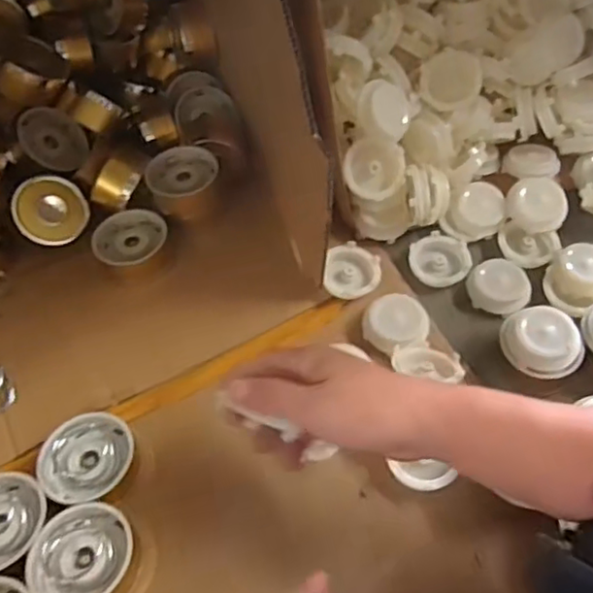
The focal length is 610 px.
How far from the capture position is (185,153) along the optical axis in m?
0.60

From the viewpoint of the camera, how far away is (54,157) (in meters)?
0.61

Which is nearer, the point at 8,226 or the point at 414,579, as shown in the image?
the point at 414,579

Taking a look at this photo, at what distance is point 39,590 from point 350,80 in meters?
0.45

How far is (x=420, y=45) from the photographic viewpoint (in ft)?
1.90

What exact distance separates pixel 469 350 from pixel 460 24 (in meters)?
0.32

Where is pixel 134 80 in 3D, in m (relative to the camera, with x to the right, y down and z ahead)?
(-0.181, -0.245, 0.703)

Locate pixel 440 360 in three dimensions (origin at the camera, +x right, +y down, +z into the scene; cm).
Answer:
(12.0, 5.3, 50.4)

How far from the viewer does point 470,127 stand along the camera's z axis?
0.59m

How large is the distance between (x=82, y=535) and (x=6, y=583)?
0.170 ft

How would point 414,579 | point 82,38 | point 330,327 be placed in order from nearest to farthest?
point 414,579, point 330,327, point 82,38

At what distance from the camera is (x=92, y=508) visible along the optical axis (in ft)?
1.47

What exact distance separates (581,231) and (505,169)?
0.10 meters

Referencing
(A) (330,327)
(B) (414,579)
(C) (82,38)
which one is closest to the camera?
(B) (414,579)

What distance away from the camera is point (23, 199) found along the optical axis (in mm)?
575

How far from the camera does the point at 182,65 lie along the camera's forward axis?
68.5cm

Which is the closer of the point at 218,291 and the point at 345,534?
the point at 345,534

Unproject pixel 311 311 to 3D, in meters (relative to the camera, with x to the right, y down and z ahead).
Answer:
(0.014, 0.013, 0.560)

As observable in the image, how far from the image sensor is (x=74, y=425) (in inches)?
18.72

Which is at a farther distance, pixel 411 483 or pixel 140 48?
pixel 140 48

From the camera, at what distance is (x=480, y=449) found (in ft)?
1.05

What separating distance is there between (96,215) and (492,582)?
1.532ft

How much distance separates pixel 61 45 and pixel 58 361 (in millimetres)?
321
